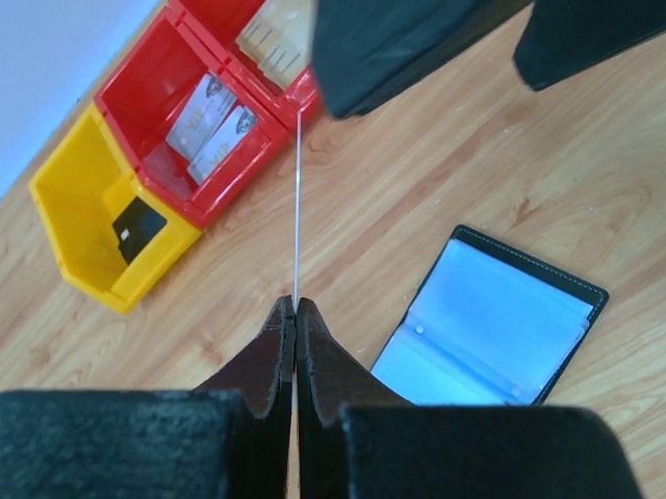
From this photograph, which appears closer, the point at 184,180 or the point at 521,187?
the point at 521,187

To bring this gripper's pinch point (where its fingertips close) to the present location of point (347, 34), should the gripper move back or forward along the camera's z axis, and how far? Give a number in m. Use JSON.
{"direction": "back", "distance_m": 0.076}

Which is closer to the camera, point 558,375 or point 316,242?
point 558,375

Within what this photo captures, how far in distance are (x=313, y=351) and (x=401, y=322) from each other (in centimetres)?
24.4

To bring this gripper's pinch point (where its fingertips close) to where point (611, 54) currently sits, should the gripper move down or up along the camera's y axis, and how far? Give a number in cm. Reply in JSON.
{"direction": "up", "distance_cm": 6.8}

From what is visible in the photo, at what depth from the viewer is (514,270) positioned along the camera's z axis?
0.30 m

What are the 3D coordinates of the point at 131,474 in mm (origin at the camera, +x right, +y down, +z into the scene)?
(-13, 15, 28)

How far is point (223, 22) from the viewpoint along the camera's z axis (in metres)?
0.46

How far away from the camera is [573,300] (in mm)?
284

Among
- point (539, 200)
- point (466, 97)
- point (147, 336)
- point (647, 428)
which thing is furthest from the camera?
point (147, 336)

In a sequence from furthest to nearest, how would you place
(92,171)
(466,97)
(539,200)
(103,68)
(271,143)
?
(103,68)
(92,171)
(271,143)
(466,97)
(539,200)

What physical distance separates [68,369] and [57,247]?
16.1 centimetres

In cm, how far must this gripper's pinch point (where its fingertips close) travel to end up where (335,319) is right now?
21.4

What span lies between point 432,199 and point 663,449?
0.667ft

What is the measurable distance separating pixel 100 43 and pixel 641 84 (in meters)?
0.61

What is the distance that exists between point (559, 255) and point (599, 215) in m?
0.03

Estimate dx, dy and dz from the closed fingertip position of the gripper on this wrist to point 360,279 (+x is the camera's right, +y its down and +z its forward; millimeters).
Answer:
(33, 5, 209)

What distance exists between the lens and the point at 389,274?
13.71 inches

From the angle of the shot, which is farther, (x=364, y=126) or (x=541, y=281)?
(x=364, y=126)

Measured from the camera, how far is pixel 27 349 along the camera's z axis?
525mm

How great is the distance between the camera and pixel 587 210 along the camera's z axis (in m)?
0.30

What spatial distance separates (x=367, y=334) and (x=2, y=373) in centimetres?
49.5

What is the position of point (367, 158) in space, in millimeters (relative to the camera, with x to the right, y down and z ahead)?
(28, -75, 378)

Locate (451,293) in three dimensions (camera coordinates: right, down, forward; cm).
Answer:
(8.1, 3.1, 31.6)

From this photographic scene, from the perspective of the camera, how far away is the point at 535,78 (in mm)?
128

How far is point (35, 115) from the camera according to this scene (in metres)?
0.60

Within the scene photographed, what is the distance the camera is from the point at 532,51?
0.418 feet
